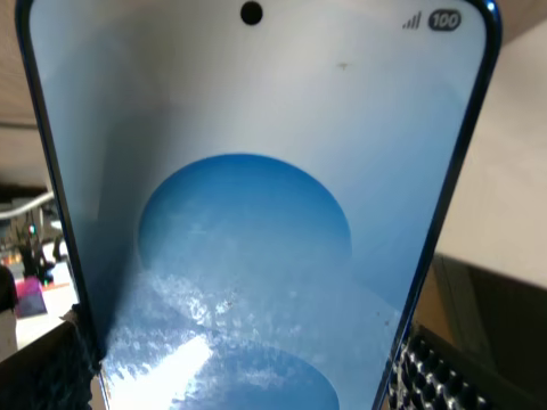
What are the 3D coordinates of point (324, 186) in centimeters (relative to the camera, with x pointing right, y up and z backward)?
(0.9, 0.3, -6.8)

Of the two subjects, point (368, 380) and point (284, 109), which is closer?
point (284, 109)

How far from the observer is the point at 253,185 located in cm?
6.9

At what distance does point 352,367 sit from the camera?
90 mm

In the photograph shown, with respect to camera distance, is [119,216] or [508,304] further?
[508,304]

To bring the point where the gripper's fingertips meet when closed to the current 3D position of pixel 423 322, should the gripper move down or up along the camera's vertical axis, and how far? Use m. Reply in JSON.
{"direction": "down", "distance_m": 0.261}

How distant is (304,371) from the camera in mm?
91

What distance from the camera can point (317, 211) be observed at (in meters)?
0.071

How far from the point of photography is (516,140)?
22.05 inches

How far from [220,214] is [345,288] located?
0.101 feet

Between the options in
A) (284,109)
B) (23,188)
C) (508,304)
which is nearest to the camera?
(284,109)

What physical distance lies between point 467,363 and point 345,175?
0.043 m

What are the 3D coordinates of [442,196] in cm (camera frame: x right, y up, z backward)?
(3.1, 0.2, -6.9)

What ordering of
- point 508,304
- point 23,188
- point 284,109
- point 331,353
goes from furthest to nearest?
1. point 508,304
2. point 23,188
3. point 331,353
4. point 284,109

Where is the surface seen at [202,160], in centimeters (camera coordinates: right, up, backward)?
(-1.3, 0.8, -6.6)

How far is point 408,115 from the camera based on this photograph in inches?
2.46

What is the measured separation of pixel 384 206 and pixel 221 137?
3.3cm

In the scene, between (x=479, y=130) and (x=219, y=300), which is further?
(x=479, y=130)

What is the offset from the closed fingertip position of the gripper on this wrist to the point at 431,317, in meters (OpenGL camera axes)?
(0.398, -0.245, -0.852)

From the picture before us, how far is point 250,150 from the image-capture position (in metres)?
0.065

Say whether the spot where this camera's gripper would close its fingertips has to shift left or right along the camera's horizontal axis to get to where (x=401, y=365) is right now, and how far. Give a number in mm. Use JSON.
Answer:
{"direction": "right", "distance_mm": 38}

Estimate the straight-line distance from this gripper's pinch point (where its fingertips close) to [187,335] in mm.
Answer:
15

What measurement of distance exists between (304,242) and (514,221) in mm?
661

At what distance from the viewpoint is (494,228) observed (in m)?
0.678

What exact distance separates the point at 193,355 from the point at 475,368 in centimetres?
6.1

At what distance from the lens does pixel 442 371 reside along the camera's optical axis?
2.85 inches
